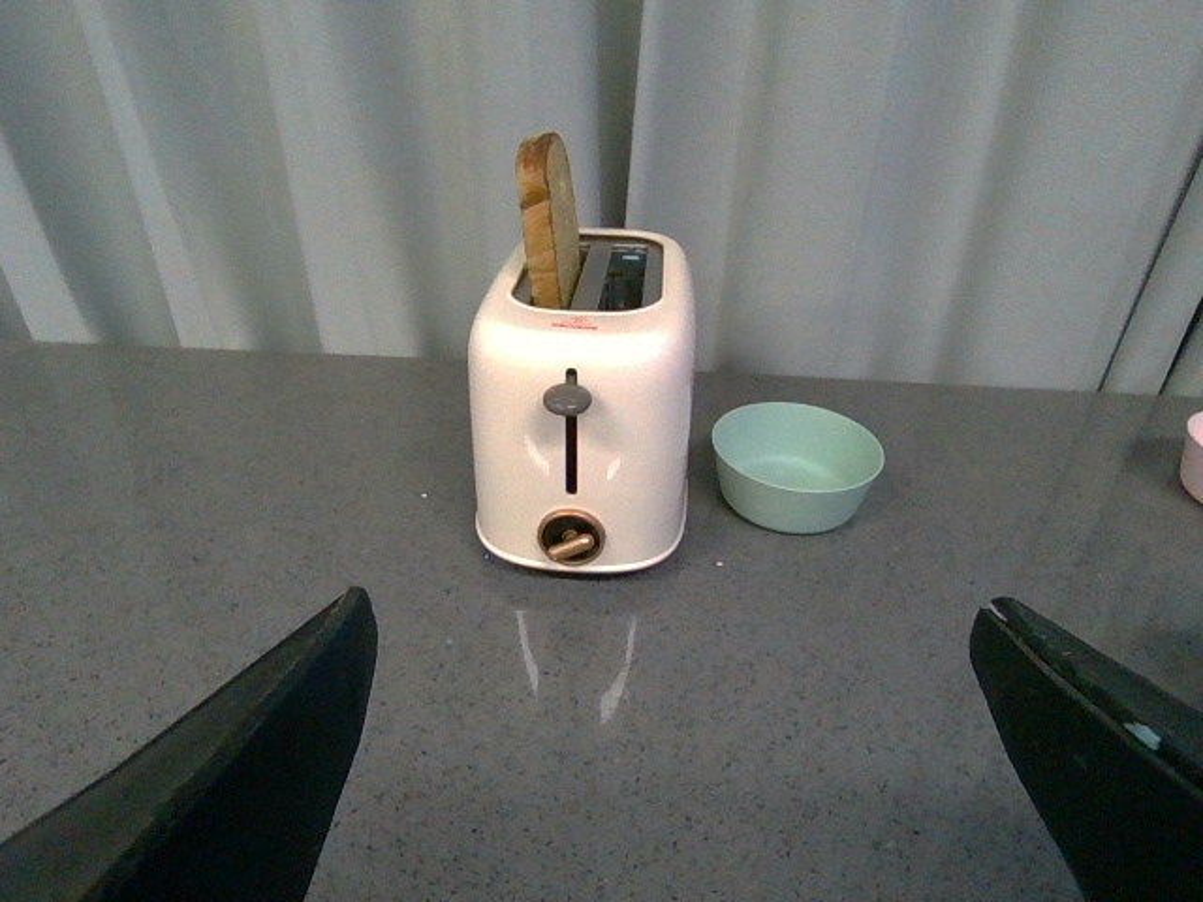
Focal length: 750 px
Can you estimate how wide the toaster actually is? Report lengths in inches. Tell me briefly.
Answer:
Maybe 4.8 inches.
